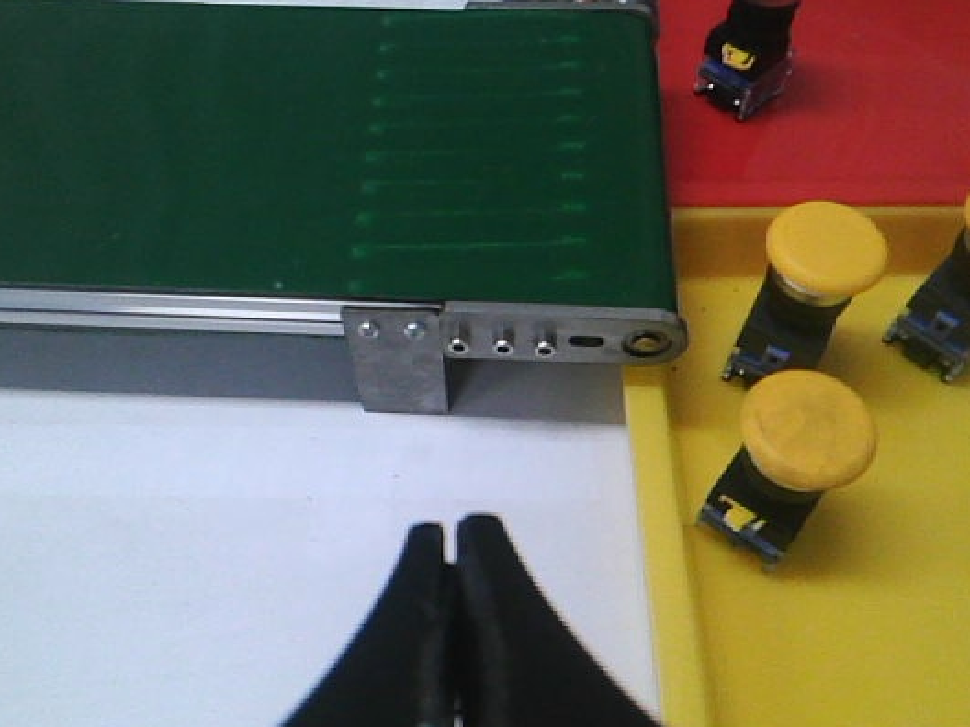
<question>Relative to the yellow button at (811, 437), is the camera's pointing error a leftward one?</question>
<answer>yes</answer>
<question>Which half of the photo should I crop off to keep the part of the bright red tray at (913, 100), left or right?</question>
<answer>left</answer>
